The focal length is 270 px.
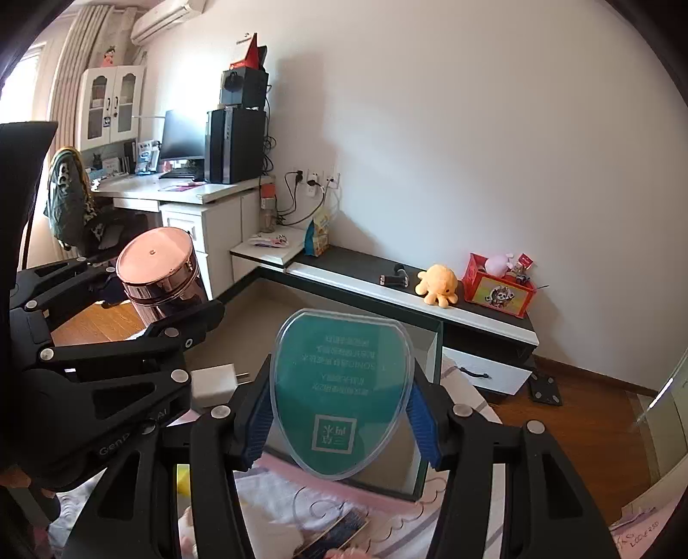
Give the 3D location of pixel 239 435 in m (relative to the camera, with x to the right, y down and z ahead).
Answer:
(-0.029, 0.042, 0.067)

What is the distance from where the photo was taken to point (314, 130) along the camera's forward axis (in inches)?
45.31

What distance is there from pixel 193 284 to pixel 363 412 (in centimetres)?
10.0

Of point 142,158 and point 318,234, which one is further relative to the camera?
point 142,158

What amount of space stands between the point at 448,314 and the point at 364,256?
53.4 cm

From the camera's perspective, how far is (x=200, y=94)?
3.887 feet

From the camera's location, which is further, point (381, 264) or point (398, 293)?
point (381, 264)

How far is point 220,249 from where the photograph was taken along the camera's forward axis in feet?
3.66

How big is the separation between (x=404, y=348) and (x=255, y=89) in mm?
1382

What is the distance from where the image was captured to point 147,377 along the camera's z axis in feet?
0.24

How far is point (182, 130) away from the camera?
1175 mm

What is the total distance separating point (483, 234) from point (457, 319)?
0.48 metres

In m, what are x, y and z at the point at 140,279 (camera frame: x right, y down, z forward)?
(-0.093, -0.007, 0.099)

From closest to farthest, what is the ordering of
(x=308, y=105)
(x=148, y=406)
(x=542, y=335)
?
1. (x=148, y=406)
2. (x=308, y=105)
3. (x=542, y=335)

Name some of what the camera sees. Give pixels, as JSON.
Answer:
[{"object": "clear case", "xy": [341, 391]}]

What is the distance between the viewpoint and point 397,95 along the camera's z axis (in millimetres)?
958

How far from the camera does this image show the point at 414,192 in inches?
45.96

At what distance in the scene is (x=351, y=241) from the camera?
1391mm
